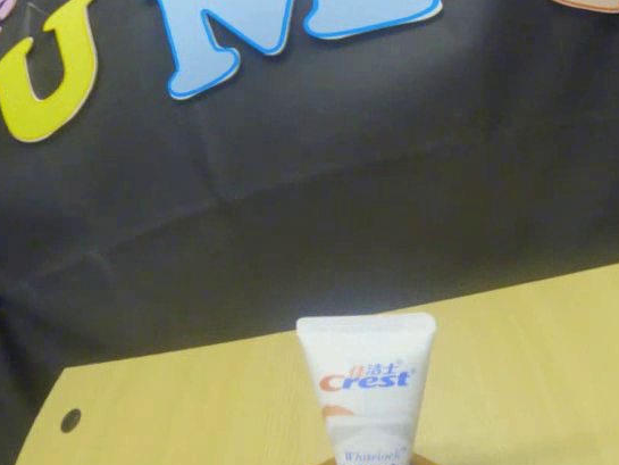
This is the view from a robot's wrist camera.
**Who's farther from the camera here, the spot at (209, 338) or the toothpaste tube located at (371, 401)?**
The spot at (209, 338).

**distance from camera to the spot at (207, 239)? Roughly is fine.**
51 centimetres.

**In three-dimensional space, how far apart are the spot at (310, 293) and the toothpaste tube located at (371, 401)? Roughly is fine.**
43 centimetres.

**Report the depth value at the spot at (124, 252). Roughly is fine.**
56 centimetres.

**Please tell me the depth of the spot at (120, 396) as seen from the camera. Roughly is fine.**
46 centimetres.

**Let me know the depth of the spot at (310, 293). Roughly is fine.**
52 centimetres.

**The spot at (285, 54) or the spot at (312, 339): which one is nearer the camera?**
The spot at (312, 339).

